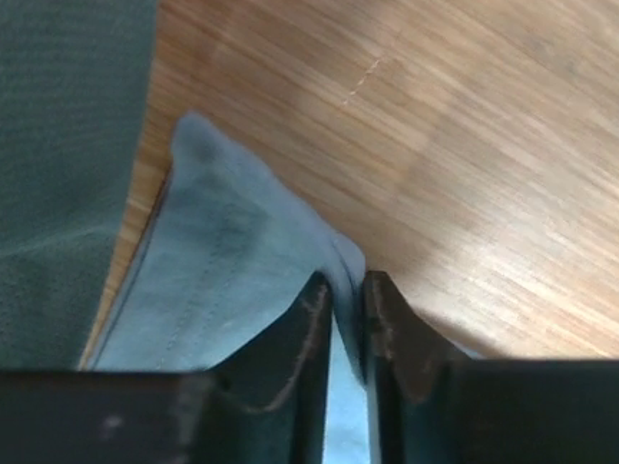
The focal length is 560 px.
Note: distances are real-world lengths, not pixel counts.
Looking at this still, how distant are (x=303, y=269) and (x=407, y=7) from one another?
0.071 m

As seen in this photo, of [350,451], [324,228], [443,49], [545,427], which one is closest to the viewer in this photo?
[545,427]

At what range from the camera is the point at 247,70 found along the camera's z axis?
0.134m

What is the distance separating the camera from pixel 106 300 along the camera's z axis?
0.164 m

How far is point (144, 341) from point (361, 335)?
0.064 metres

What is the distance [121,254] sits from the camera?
0.157 meters

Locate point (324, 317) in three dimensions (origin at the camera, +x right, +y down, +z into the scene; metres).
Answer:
(0.003, 0.018, 0.123)

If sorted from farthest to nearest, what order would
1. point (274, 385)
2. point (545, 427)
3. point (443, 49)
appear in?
point (443, 49)
point (274, 385)
point (545, 427)

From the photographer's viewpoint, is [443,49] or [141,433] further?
[443,49]

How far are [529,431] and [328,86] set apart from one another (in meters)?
0.112

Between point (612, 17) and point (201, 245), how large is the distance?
11.5 centimetres

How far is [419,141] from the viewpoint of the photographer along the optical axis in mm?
136

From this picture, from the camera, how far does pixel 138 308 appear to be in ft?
0.536

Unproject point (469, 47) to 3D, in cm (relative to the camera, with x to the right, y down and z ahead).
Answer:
(3.7, -4.3, 12.6)

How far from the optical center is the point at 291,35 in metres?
0.130

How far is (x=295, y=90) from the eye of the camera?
0.135 meters

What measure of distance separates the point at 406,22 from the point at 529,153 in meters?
0.044

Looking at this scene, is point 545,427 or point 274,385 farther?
point 274,385

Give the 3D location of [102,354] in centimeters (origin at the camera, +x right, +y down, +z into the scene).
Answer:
(-6.0, 3.5, 17.1)

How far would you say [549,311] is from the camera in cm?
14.9

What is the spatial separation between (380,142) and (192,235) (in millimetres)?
55

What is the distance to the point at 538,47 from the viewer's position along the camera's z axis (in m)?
0.124
